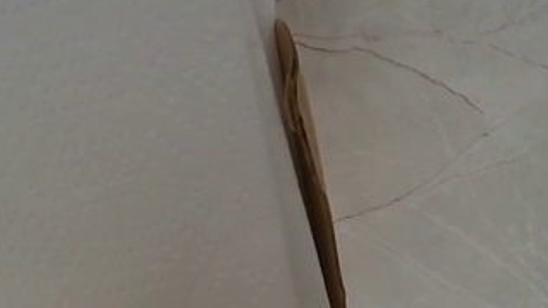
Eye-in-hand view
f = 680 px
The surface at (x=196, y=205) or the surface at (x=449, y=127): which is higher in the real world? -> surface at (x=196, y=205)
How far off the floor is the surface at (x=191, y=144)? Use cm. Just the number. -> 3.7
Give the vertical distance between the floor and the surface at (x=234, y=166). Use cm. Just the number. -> 3.7
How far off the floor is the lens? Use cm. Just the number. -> 13.4
